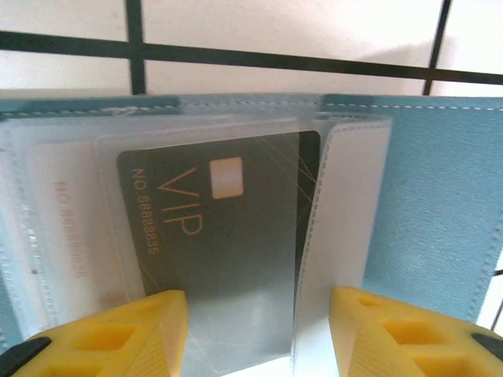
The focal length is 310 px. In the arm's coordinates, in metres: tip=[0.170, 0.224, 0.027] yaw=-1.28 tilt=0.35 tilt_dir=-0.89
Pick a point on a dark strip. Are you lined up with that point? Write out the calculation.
Dark strip: pixel (441, 31)
Going straight down, the gripper lands at: (250, 292)
Offset right in the picture ≈ 0.075 m
Offset up in the picture ≈ 0.080 m
Picture right, in the arm's axes = (cos(yaw), sin(yaw)) = (cos(-1.28), sin(-1.28)) = (0.287, -0.958)
Picture up, in the arm's axes = (-sin(yaw), cos(yaw)) = (0.958, 0.287)
Move = offset right · picture right + offset up · picture up = 0.075 · (0.287, -0.958) + 0.080 · (0.958, 0.287) = (0.098, -0.049) m
Target = tip + move = (0.170, 0.224) + (0.098, -0.049) = (0.268, 0.175) m
Distance to move = √(0.098² + (-0.049)²) = 0.110 m
Lined up (within 0.02 m)? 0.110 ≥ 0.02, so no
